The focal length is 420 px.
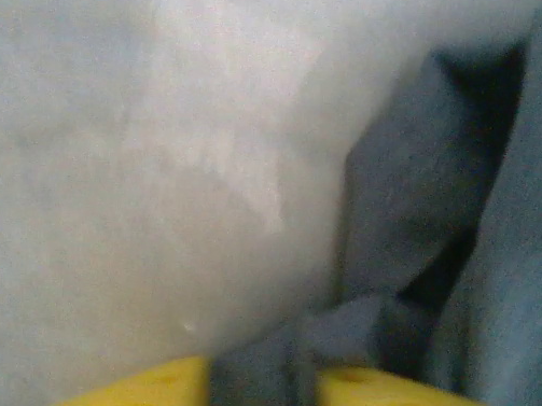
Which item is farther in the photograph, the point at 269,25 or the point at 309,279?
the point at 309,279

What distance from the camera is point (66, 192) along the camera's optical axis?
6.9 centimetres

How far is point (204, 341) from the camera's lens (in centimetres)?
9.0

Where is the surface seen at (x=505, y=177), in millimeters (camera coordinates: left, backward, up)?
(-40, -73, 4)

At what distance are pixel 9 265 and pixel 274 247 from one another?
0.162 feet

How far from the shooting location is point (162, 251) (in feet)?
0.260

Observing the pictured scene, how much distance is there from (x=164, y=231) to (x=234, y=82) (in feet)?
0.098

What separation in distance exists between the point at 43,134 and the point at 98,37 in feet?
0.056

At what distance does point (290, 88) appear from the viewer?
80 millimetres

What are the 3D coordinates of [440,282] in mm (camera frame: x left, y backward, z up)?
(-34, -86, -16)

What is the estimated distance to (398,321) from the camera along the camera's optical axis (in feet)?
0.273

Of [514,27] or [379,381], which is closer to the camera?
[379,381]

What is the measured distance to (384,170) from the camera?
0.084 meters

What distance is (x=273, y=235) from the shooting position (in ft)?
0.292

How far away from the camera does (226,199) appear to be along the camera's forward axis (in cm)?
8.2

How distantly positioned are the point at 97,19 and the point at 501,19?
86 millimetres

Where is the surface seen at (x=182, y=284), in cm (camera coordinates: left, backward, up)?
(1.8, -8.3, -1.6)

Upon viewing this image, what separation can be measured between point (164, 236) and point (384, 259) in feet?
0.143

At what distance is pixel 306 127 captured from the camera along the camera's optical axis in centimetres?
8.4

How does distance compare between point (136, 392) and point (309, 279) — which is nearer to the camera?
point (136, 392)
